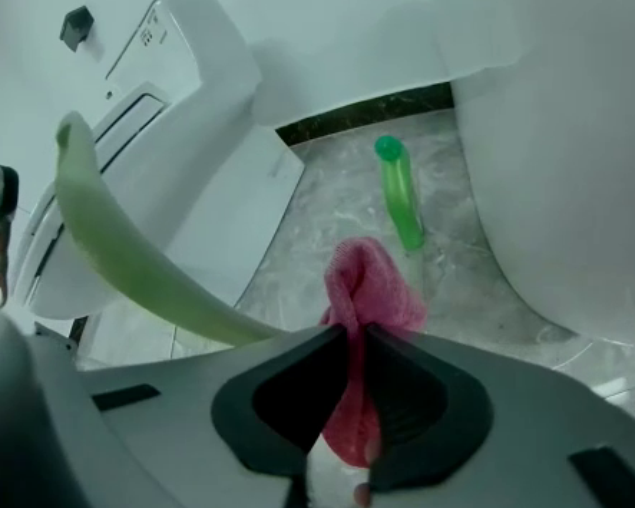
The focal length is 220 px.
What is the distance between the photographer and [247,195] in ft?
1.777

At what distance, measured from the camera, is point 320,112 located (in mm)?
680

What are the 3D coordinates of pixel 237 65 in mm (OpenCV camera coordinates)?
(-205, -421, 390)

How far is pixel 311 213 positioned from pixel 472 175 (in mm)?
402

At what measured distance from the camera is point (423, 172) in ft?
1.499

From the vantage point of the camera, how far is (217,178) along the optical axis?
0.473 meters

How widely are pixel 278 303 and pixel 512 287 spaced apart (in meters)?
0.453

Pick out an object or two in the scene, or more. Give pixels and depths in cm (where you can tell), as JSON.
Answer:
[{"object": "white toilet", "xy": [617, 119]}, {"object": "pink cloth", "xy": [369, 281], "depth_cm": 10.6}, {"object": "pale green curved strip", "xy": [145, 281]}]

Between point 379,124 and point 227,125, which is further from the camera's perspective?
point 379,124

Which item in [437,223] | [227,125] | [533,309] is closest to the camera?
[533,309]

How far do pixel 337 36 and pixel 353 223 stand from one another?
21.43 inches

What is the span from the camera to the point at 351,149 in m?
0.638

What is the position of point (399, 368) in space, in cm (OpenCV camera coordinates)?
(3.1, 4.7, 7.9)

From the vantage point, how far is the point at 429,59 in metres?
0.418

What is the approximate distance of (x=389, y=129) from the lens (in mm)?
603

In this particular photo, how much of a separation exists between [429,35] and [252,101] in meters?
0.509

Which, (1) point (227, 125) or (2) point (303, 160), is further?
(2) point (303, 160)

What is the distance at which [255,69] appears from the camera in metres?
0.438
